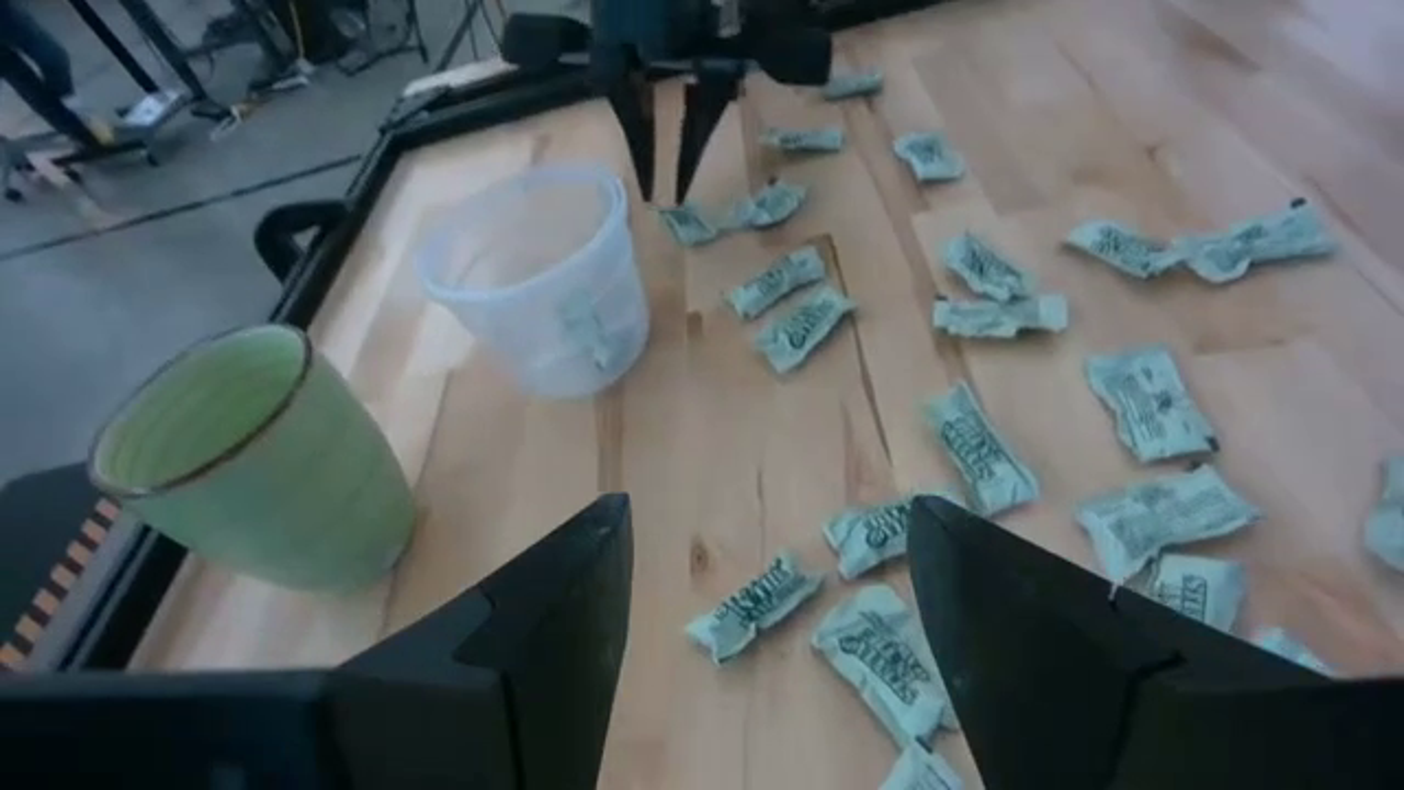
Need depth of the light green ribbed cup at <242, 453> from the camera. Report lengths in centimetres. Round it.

24 cm

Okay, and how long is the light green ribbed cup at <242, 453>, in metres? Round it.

0.12 m

